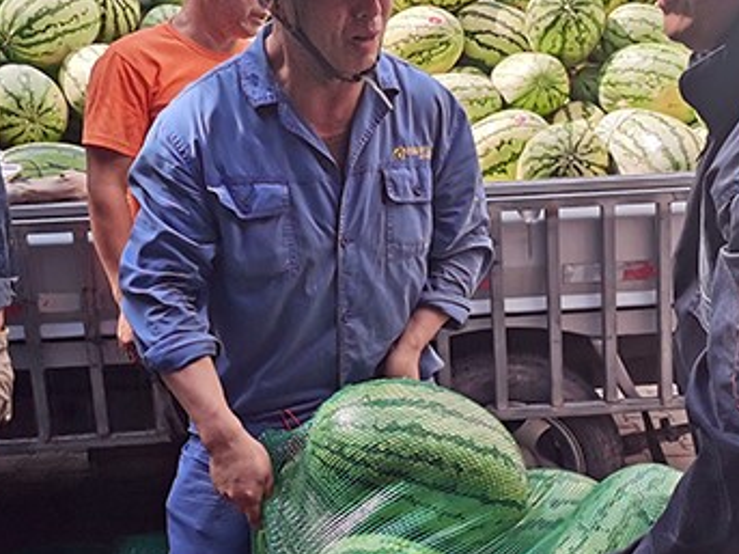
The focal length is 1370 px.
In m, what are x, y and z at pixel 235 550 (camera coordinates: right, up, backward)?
(-0.28, -0.57, -2.86)

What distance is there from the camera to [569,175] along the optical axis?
5.15m

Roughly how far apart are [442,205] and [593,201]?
5.23 ft

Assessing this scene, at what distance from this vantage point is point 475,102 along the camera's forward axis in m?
5.60

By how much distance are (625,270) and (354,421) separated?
243 cm

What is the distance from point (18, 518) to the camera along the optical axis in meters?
5.39

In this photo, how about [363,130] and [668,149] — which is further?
[668,149]

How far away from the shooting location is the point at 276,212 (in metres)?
2.79

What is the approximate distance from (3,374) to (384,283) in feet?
4.11

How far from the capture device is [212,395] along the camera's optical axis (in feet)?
8.66

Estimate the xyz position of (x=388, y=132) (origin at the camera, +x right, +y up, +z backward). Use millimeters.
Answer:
(42, 306, -2913)

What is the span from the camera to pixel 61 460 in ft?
20.1

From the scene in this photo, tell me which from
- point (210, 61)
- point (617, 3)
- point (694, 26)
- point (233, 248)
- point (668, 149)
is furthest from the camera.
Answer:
point (617, 3)

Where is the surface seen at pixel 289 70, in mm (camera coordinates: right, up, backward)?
(-164, 427, -2848)

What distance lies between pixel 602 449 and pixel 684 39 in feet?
10.3

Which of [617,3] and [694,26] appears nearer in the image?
[694,26]

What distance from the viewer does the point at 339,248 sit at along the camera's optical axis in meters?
2.83

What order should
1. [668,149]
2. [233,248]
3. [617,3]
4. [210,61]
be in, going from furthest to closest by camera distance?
[617,3] > [668,149] > [210,61] > [233,248]

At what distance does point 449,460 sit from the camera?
7.81 ft

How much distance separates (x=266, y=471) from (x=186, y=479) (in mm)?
338

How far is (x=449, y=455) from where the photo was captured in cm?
238

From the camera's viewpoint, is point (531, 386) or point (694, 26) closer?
point (694, 26)

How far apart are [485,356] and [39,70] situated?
2.35 m
